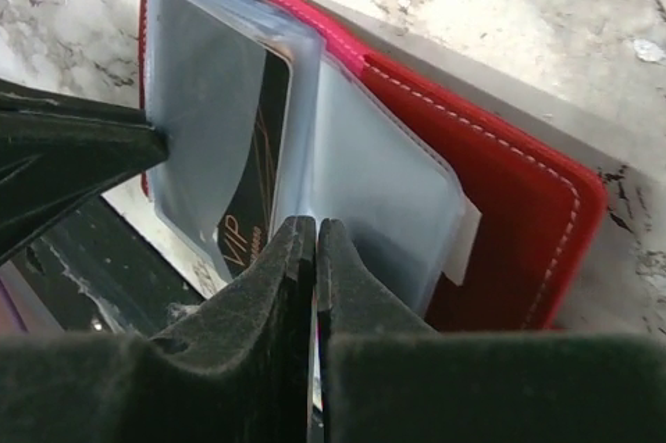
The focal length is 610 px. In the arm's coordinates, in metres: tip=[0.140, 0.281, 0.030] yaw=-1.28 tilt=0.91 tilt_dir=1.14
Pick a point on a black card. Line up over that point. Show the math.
Black card: pixel (242, 229)
Going straight down, the gripper lands at: (366, 208)
Error right in the image: about -0.034 m
Error up in the image: about -0.012 m
Image right, in the arm's axes = (cos(yaw), sin(yaw)) = (cos(-1.28), sin(-1.28)) = (0.287, -0.958)
Image up, in the arm's axes = (-sin(yaw), cos(yaw)) = (0.958, 0.287)
Move = error right * image right + error up * image up = -0.034 * (0.287, -0.958) + (-0.012) * (0.958, 0.287) = (-0.021, 0.029) m
Goal = tip + move = (0.140, 0.281) + (-0.021, 0.029) = (0.119, 0.310) m
Distance to move = sqrt((-0.021)^2 + 0.029^2) = 0.036 m
Lined up to begin with (within 0.02 m)? 0.036 >= 0.02, so no
